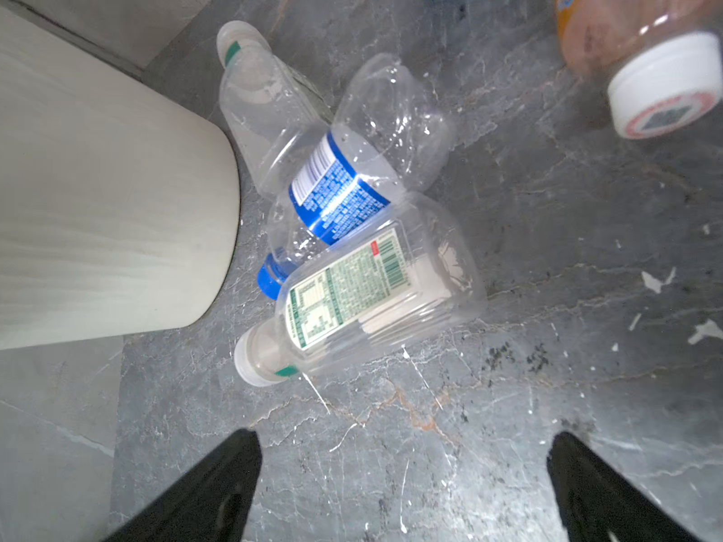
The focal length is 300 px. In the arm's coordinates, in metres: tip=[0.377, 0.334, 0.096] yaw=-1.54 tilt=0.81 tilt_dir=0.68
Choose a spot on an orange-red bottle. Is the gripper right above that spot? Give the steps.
Orange-red bottle: at (635, 42)
Going straight down, the gripper lands at: (481, 391)
Error right in the image ≈ 0.074 m
Error up in the image ≈ 0.127 m
Image right, in the arm's axes = (cos(yaw), sin(yaw)) = (cos(-1.54), sin(-1.54)) = (0.031, -1.000)
Image up, in the arm's axes = (-sin(yaw), cos(yaw)) = (1.000, 0.031)
Move = error right · image right + error up · image up = 0.074 · (0.031, -1.000) + 0.127 · (1.000, 0.031) = (0.129, -0.070) m
Goal = tip + move = (0.377, 0.334) + (0.129, -0.070) = (0.506, 0.264) m
Length of the move = √(0.129² + (-0.070)²) = 0.147 m
Lined up (within 0.02 m)? 0.147 ≥ 0.02, so no
